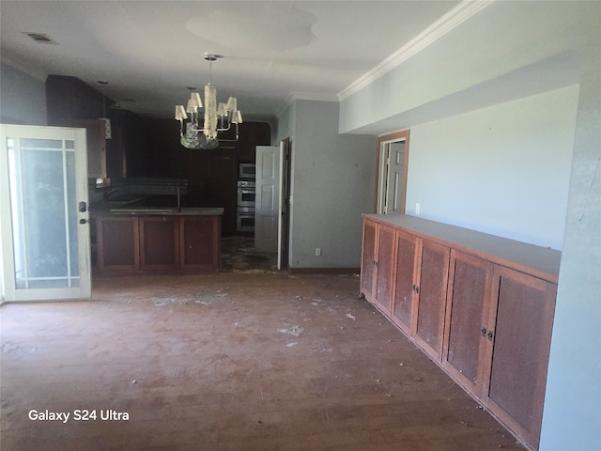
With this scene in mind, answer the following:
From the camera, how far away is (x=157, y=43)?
11.2 ft

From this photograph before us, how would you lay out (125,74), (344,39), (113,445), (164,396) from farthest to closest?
(125,74) → (344,39) → (164,396) → (113,445)

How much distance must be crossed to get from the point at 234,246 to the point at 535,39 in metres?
6.34

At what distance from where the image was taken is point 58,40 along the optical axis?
3443 millimetres

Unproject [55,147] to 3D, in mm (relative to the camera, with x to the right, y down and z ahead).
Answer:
(-2613, -827, 4191)

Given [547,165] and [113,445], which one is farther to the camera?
[547,165]

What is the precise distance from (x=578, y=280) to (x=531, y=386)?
79cm

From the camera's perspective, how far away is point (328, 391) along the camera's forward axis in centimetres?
265

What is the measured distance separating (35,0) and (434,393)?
3755 millimetres

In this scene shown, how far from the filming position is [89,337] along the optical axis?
3.41 metres

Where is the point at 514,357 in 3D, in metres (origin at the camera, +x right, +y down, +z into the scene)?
(1.19, 0.74, 2.19)

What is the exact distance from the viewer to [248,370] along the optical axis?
289 centimetres

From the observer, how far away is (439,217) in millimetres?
3922

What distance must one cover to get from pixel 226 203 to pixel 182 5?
623cm

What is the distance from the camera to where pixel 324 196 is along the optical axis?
5723mm

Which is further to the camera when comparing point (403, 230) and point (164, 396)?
point (403, 230)

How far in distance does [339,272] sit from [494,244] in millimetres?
3311

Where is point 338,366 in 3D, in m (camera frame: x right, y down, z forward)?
(0.29, 1.08, 3.00)

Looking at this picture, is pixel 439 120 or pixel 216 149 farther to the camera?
pixel 216 149

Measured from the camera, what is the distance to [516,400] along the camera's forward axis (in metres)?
2.19

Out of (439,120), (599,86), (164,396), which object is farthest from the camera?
(439,120)

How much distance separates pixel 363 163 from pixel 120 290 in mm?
3680

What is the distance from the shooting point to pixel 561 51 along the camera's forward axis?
1836mm
